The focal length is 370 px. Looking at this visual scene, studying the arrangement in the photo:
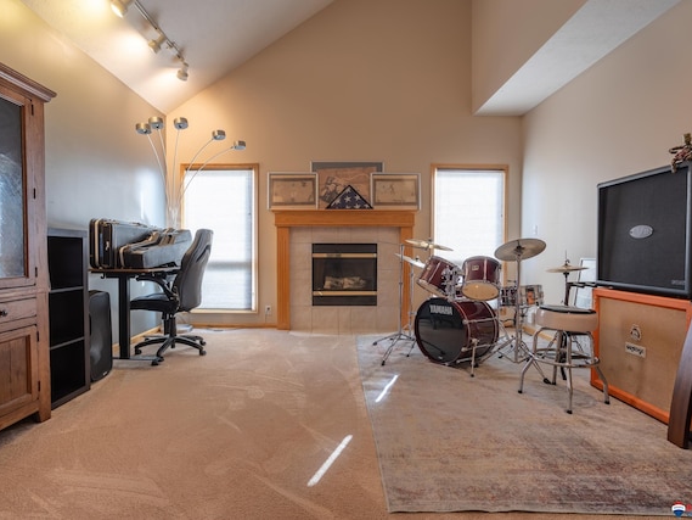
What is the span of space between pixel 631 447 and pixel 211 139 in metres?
4.62

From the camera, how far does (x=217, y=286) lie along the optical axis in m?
4.58

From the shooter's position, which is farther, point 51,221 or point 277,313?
point 277,313

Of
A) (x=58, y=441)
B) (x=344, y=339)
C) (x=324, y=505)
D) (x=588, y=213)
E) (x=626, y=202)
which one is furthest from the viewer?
(x=344, y=339)

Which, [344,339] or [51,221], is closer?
[51,221]

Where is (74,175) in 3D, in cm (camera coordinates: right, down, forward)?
(-217, -67, 297)

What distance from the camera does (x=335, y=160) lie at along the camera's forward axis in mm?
4488

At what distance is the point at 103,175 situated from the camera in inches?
131

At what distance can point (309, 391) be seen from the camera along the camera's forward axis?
2492mm

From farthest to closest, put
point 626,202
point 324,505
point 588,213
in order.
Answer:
1. point 588,213
2. point 626,202
3. point 324,505

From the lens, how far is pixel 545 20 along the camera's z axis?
114 inches

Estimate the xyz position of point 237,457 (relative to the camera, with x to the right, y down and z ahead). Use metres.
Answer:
(-0.49, 0.89, 1.68)

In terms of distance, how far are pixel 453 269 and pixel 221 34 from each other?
321 cm

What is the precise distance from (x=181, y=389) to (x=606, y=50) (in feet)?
13.5

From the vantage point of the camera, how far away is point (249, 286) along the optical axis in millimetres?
4587

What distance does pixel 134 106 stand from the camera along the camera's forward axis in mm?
3802

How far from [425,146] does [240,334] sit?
10.1ft

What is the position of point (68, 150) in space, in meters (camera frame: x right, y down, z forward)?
(-2.16, -0.85, 2.89)

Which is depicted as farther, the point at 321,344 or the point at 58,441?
the point at 321,344

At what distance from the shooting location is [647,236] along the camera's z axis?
2.19m

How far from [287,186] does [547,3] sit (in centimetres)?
297

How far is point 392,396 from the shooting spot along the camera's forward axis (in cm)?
242

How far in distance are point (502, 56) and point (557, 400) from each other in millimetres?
3147
